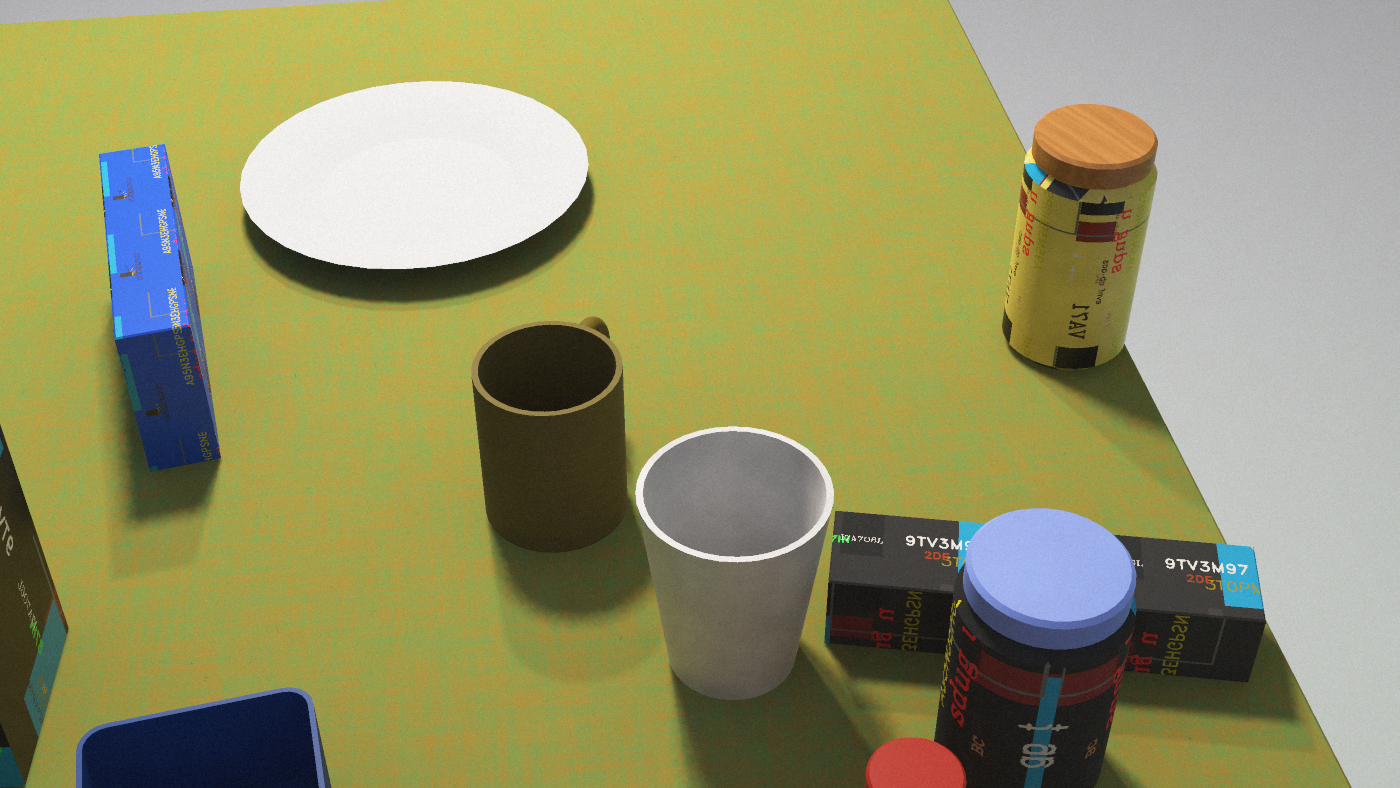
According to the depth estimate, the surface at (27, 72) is 119.6cm from the camera.
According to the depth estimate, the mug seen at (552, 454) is 80.3cm from the camera.
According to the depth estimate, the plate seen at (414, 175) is 109.0cm from the camera.
